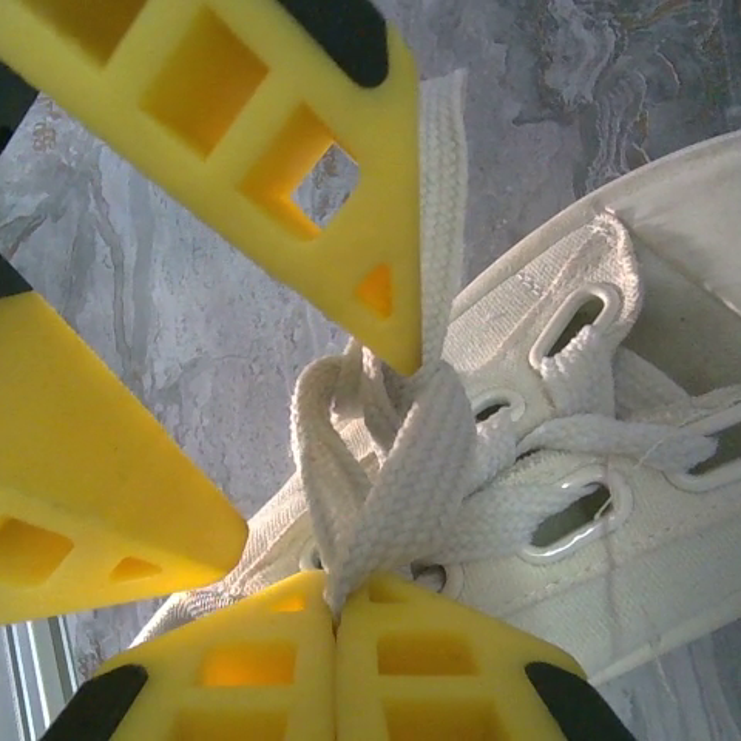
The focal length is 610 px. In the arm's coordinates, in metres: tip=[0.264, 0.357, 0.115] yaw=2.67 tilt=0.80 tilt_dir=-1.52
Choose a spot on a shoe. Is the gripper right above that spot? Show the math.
Shoe: pixel (596, 474)
Going straight down, the gripper lands at: (488, 554)
Offset right in the picture ≈ 0.037 m
Offset up in the picture ≈ 0.019 m
Picture right, in the arm's axes = (cos(yaw), sin(yaw)) = (cos(2.67), sin(2.67)) = (-0.891, 0.454)
Picture up, in the arm's axes = (-sin(yaw), cos(yaw)) = (-0.454, -0.891)
Move = offset right × picture right + offset up × picture up = 0.037 × (-0.891, 0.454) + 0.019 × (-0.454, -0.891) = (-0.042, 0.000) m
Target = tip + move = (0.264, 0.357) + (-0.042, 0.000) = (0.222, 0.357) m
Length of the move = √((-0.042)² + 0.000²) = 0.042 m
Lined up (within 0.02 m)? 0.042 ≥ 0.02, so no
